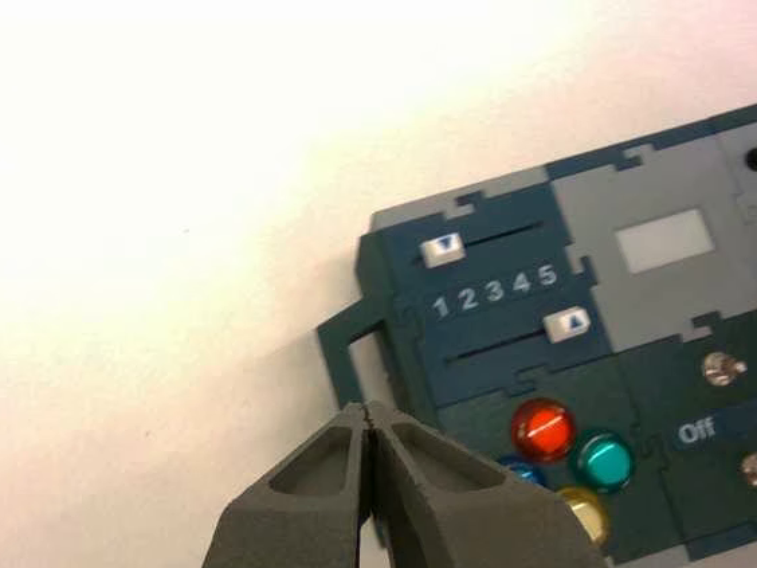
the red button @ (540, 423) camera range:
28.9 cm
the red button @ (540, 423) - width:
3.1 cm
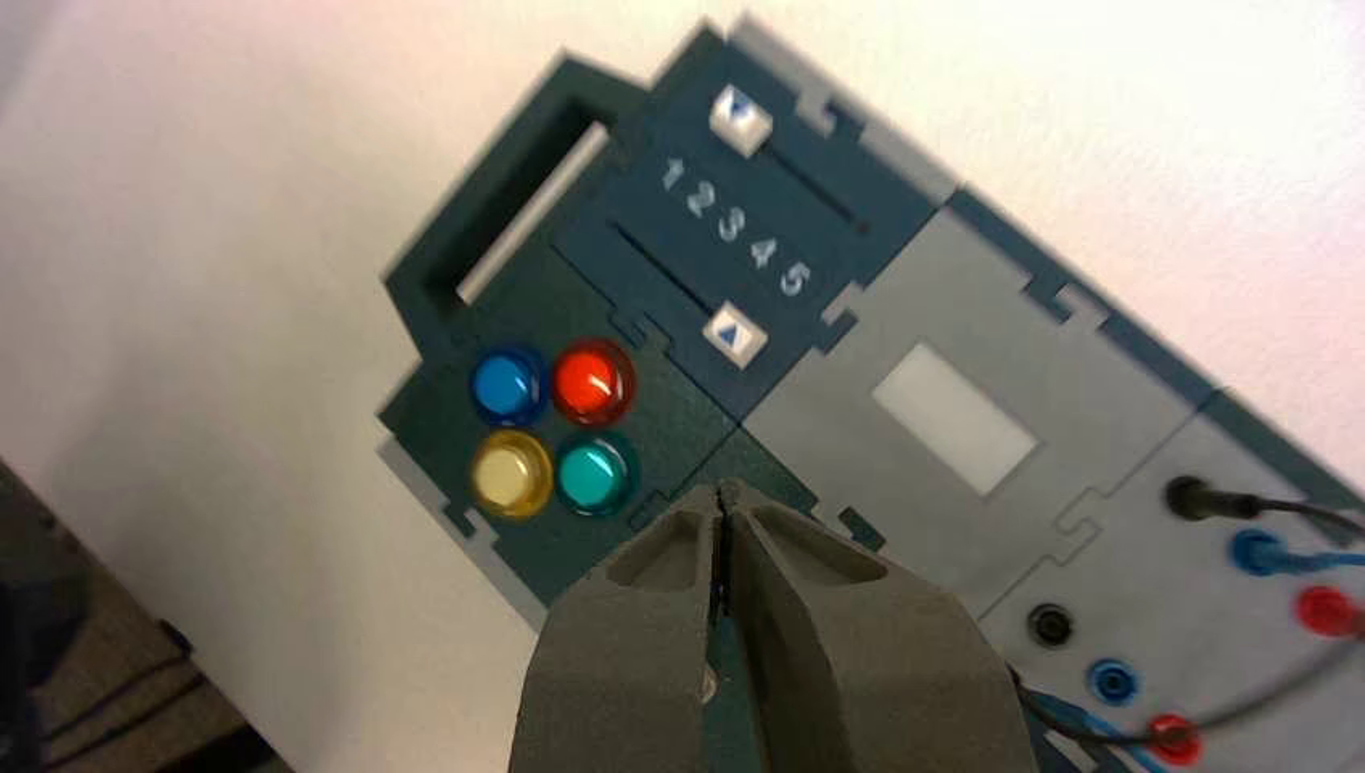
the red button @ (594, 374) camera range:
24.4 cm
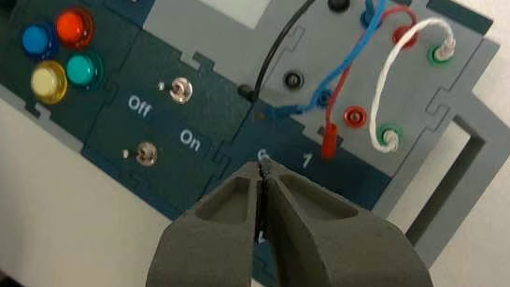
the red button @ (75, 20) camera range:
29.2 cm
